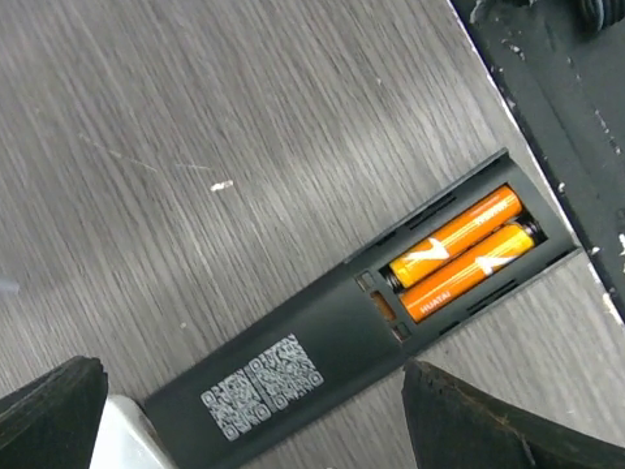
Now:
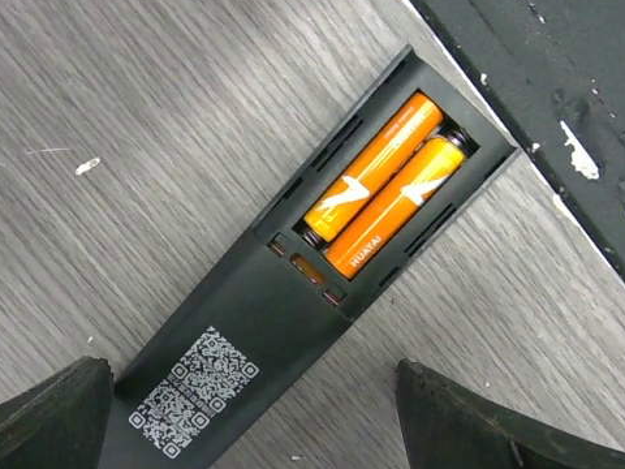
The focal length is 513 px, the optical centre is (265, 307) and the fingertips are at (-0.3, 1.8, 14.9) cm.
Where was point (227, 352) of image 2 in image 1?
[300, 358]
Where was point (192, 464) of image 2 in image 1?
[243, 449]
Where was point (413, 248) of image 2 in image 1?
[474, 308]
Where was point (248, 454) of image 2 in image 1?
[290, 456]
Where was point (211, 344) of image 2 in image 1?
[288, 349]
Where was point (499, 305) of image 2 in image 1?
[539, 376]
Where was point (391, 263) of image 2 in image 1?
[453, 317]
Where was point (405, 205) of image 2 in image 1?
[476, 272]
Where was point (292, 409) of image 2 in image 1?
[338, 425]
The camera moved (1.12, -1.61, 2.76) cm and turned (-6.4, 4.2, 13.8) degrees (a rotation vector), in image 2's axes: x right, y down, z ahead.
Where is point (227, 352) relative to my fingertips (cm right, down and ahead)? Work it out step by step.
In image 1: (300, 358)
Lens distortion: small
With the camera's turn undone = (300, 358) rotated by (6.4, -4.2, -13.8) degrees = (267, 296)
Shift in y = 296 - 352 = -56 px
Pixels from centre = 296 - 307 = -11 px
Depth = (focal length × move down - pixels from centre × move ahead) / shift = (513 × (-1.61) - (-11) × 2.76) / (-56) = (-825.93 - (-30.36)) / (-56) = -795.57 / (-56) = 14.2 cm
Right of the camera = (x - centre x) × depth / focal length = (227 - 265) × 14.2 / 513 = -1.1 cm
Down from the camera = (y - centre y) × depth / focal length = (352 - 307) × 14.2 / 513 = 1.2 cm
From the fingertips = (right, down, depth) - fingertips = (-1.1, 1.2, 14.2) - (-0.3, 1.8, 14.9) = (-0.8, -0.6, -0.7) cm
Between the fingers? yes
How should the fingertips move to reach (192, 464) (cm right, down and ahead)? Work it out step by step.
In image 1: (243, 449)
Lens distortion: small
With the camera's turn undone = (243, 449) rotated by (6.4, -4.2, -13.8) degrees = (234, 395)
Shift in y = 395 - 464 = -69 px
Pixels from centre = 395 - 307 = 88 px
Depth = (focal length × move down - pixels from centre × move ahead) / shift = (513 × (-1.61) - 88 × 2.76) / (-69) = (-825.93 - 242.88) / (-69) = -1068.81 / (-69) = 15.5 cm
Right of the camera = (x - centre x) × depth / focal length = (192 - 265) × 15.5 / 513 = -2.2 cm
Down from the camera = (y - centre y) × depth / focal length = (464 - 307) × 15.5 / 513 = 4.7 cm
From the fingertips = (right, down, depth) - fingertips = (-2.2, 4.7, 15.5) - (-0.3, 1.8, 14.9) = (-1.9, 2.9, 0.6) cm
Between the fingers? no
